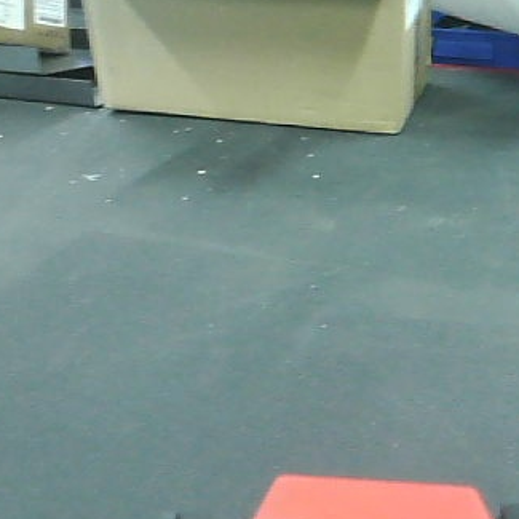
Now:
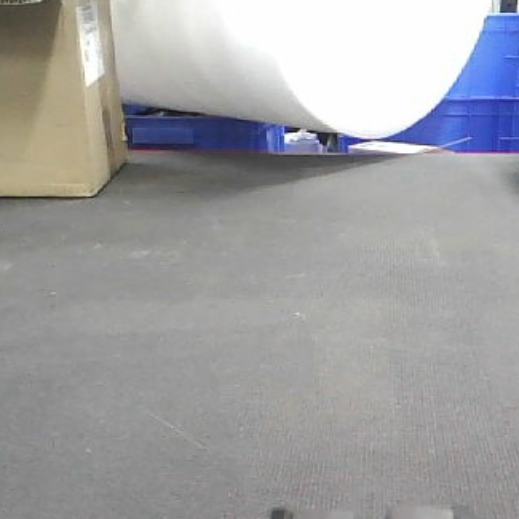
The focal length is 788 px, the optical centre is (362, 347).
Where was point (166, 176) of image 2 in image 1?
[463, 108]
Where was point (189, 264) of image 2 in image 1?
[478, 238]
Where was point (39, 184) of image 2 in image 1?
[353, 121]
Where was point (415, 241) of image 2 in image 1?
out of view
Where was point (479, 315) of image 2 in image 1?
out of view
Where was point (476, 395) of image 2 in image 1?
out of view
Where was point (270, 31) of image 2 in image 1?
out of view
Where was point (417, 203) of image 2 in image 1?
out of view
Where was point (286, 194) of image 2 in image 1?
out of view
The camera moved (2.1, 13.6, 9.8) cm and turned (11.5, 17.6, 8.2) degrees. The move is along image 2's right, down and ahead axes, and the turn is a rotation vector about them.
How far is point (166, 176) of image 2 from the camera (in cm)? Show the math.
In image 1: (463, 108)
Lens distortion: small
Without the rotation = (463, 108) rotated by (-11.5, -17.6, -8.2) degrees = (196, 277)
Disparity in y = 277 - 176 = 101 px
Pixels from centre = 277 - 347 = -70 px
Depth = (focal length * move down - pixels from centre * move ahead) / disparity = (788 * 13.6 - (-70) * 9.8) / 101 = (10716.8 - (-686)) / 101 = 11402.8 / 101 = 112.9 cm
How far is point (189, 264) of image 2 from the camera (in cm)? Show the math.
In image 1: (478, 238)
Lens distortion: small
Without the rotation = (478, 238) rotated by (-11.5, -17.6, -8.2) degrees = (229, 400)
Disparity in y = 400 - 264 = 136 px
Pixels from centre = 400 - 347 = 53 px
Depth = (focal length * move down - pixels from centre * move ahead) / disparity = (788 * 13.6 - 53 * 9.8) / 136 = (10716.8 - 519.4) / 136 = 10197.4 / 136 = 75.0 cm
